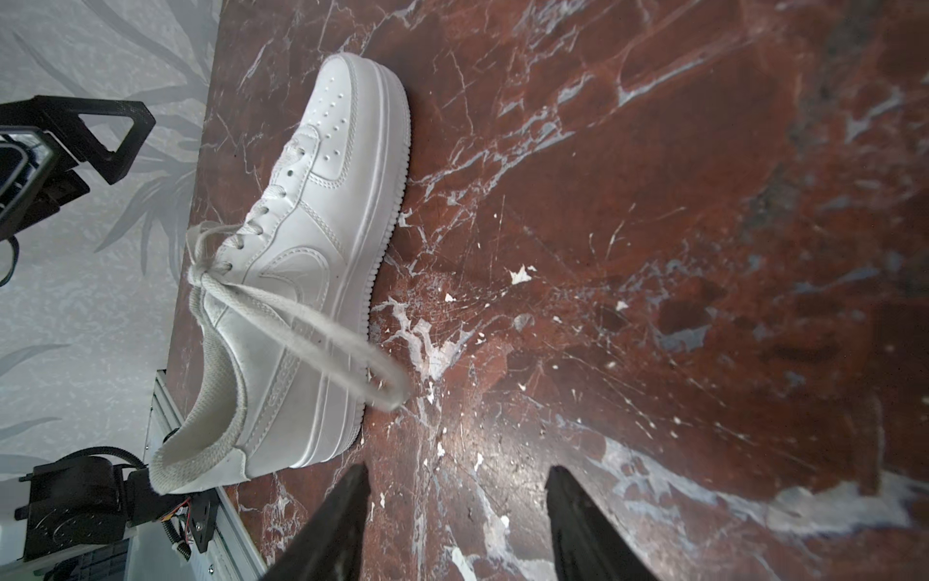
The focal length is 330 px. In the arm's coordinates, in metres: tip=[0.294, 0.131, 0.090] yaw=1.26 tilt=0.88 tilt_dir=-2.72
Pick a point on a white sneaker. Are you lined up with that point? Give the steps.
White sneaker: at (282, 289)
Going straight down, the gripper lands at: (558, 423)
Error right in the image: about -0.136 m
Error up in the image: about 0.067 m
Image right, in the arm's axes = (cos(yaw), sin(yaw)) = (cos(1.26), sin(1.26)) = (0.306, 0.952)
Image up, in the arm's axes = (-sin(yaw), cos(yaw)) = (-0.952, 0.306)
Move = error right * image right + error up * image up = -0.136 * (0.306, 0.952) + 0.067 * (-0.952, 0.306) = (-0.105, -0.109) m
Target = tip + move = (0.294, 0.131) + (-0.105, -0.109) = (0.189, 0.022) m
Distance to move = sqrt((-0.105)^2 + (-0.109)^2) = 0.151 m
Lined up (within 0.02 m)? 0.151 >= 0.02, so no
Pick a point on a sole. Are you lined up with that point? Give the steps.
Sole: at (340, 428)
Going straight down, the gripper lands at: (558, 423)
Error right in the image: about -0.153 m
Error up in the image: about -0.020 m
Image right, in the arm's axes = (cos(yaw), sin(yaw)) = (cos(1.26), sin(1.26)) = (0.306, 0.952)
Image up, in the arm's axes = (-sin(yaw), cos(yaw)) = (-0.952, 0.306)
Move = error right * image right + error up * image up = -0.153 * (0.306, 0.952) + (-0.020) * (-0.952, 0.306) = (-0.028, -0.152) m
Target = tip + move = (0.294, 0.131) + (-0.028, -0.152) = (0.266, -0.021) m
Distance to move = sqrt((-0.028)^2 + (-0.152)^2) = 0.155 m
Lined up (within 0.02 m)? 0.155 >= 0.02, so no
